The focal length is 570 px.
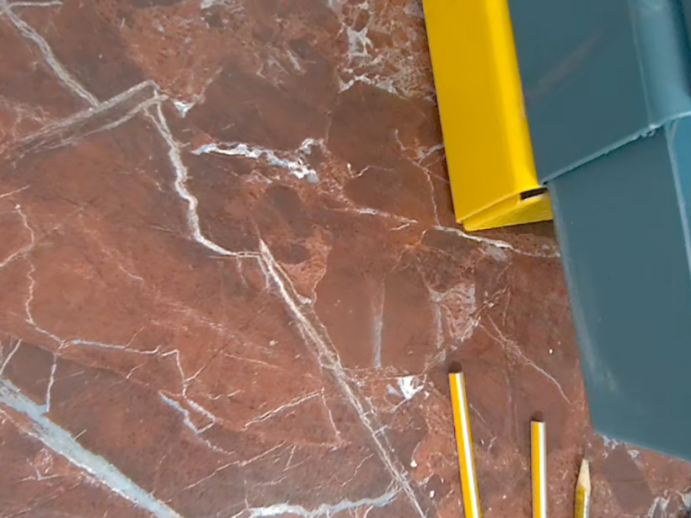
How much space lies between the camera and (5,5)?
0.251 metres

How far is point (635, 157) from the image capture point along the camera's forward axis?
0.498 feet

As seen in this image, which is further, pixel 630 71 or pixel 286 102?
pixel 286 102

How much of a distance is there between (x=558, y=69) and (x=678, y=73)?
0.048 metres

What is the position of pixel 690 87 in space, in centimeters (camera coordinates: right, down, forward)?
(8.5, -4.0, 13.1)

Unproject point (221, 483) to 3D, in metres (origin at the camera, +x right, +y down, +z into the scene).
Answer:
(-0.050, 0.088, 0.245)

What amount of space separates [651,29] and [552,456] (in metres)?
0.204

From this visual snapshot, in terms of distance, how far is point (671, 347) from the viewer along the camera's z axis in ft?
0.485

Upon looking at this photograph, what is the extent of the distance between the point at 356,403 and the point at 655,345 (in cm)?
13.9

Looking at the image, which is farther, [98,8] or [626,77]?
[98,8]

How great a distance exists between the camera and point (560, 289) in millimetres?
287

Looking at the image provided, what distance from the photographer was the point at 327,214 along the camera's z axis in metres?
0.267

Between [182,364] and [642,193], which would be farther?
[182,364]

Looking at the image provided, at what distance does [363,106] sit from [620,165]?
14.6 centimetres

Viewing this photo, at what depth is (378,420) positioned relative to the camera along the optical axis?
26.1 centimetres

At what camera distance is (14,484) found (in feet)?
0.757

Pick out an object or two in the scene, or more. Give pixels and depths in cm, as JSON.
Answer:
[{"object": "yellow drawer", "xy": [460, 51], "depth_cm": 24.3}]

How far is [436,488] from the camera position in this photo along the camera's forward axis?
262 mm
